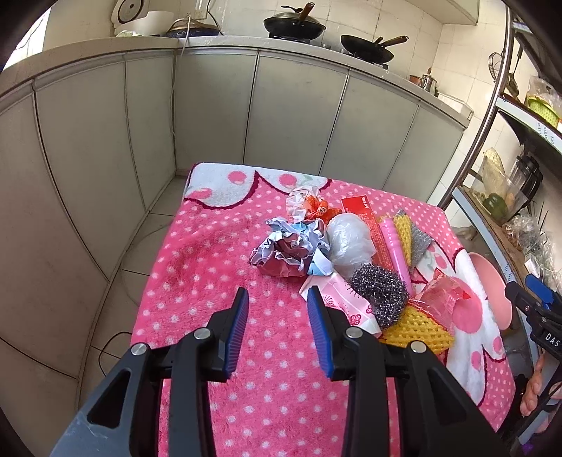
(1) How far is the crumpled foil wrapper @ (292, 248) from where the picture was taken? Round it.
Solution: 19 cm.
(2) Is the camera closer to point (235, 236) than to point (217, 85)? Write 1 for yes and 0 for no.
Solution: 1
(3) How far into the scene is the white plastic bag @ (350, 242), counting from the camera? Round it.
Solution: 20 cm.
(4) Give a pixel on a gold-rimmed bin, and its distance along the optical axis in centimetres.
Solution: Not in the image.
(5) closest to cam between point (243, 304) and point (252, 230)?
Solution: Point (243, 304).
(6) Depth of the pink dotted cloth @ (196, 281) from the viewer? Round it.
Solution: 20 cm.
